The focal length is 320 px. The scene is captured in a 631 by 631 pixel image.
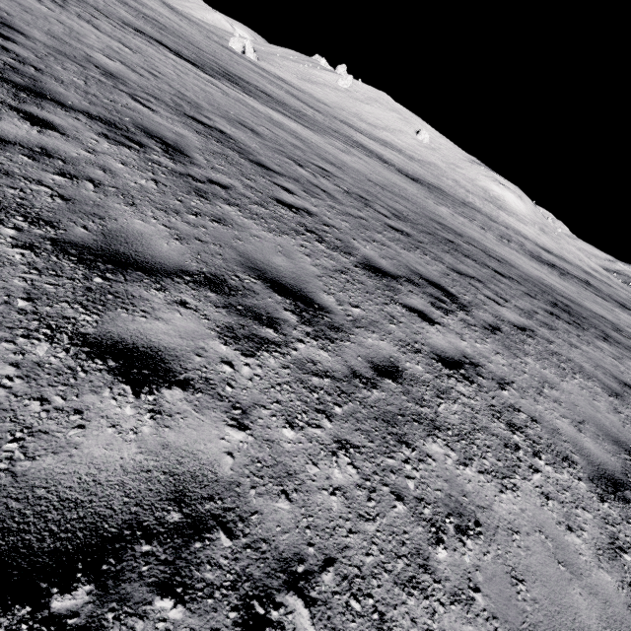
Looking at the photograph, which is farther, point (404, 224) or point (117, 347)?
point (404, 224)

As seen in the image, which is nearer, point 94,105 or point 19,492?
point 19,492

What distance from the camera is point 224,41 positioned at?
6200 centimetres

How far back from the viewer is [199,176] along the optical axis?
512 cm

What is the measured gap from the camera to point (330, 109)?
5762 centimetres

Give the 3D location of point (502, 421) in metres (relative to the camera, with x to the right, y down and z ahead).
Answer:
(2.15, 1.22, 3.64)

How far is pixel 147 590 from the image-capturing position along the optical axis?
1271 mm

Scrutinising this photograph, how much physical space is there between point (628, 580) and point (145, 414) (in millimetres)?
4004

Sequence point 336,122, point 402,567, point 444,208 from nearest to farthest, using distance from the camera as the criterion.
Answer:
1. point 402,567
2. point 444,208
3. point 336,122

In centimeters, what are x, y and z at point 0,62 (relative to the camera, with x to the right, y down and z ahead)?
(-484, -389, 485)

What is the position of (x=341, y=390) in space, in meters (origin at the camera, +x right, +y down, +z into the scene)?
(0.23, 0.66, 2.77)

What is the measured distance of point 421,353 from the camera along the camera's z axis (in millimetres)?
4000

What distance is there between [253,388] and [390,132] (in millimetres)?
80517

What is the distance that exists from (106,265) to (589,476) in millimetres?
5410

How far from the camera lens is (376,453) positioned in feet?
7.90

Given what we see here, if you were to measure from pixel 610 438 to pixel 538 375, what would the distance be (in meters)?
1.22

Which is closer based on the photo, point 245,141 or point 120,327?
point 120,327

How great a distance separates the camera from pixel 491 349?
5.27m

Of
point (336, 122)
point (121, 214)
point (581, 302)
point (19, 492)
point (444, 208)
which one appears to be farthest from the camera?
point (336, 122)

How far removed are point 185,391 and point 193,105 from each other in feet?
33.2

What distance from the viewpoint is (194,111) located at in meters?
8.66

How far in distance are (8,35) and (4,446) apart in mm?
8820

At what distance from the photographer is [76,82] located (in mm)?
5875
